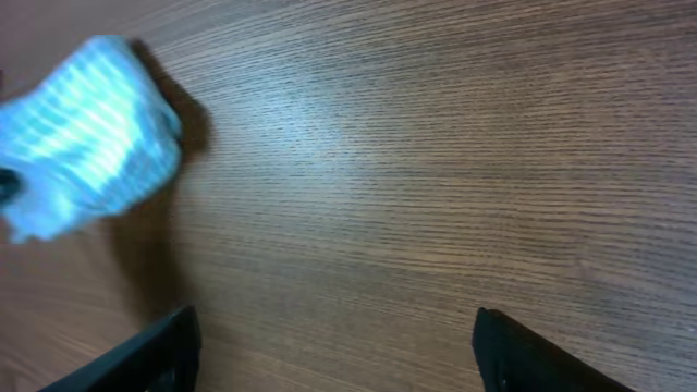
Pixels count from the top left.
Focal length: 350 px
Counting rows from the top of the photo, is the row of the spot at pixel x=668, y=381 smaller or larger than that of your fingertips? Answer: larger
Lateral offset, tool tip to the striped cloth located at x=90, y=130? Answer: left by 0.183 metres
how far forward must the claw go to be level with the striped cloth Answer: around 0.174 metres
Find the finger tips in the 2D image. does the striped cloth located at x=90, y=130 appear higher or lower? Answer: higher
